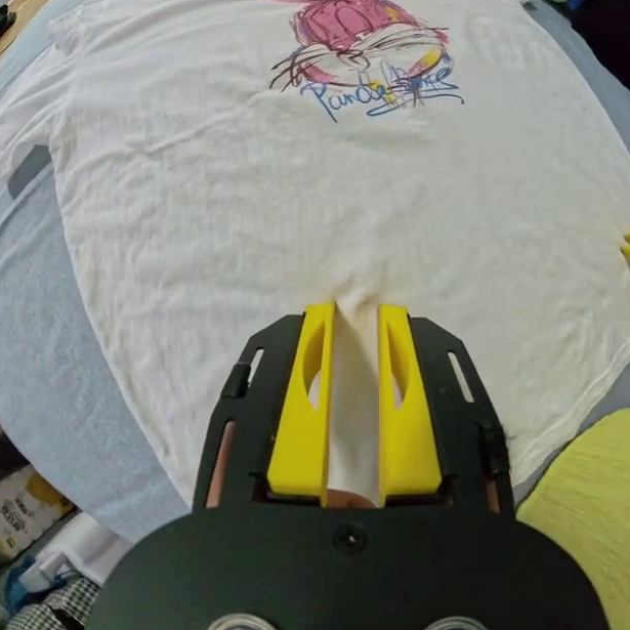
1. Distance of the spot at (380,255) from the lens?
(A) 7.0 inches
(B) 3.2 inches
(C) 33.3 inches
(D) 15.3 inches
(A) 7.0 inches
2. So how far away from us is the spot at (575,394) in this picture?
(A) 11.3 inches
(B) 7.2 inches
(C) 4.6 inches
(B) 7.2 inches
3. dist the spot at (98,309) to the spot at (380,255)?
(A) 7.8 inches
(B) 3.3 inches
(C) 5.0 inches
(A) 7.8 inches
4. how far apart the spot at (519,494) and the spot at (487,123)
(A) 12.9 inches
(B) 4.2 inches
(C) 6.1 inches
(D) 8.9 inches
(A) 12.9 inches
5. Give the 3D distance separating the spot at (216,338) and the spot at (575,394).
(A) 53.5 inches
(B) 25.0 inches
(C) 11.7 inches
(C) 11.7 inches
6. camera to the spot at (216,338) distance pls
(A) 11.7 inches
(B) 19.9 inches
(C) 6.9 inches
(C) 6.9 inches
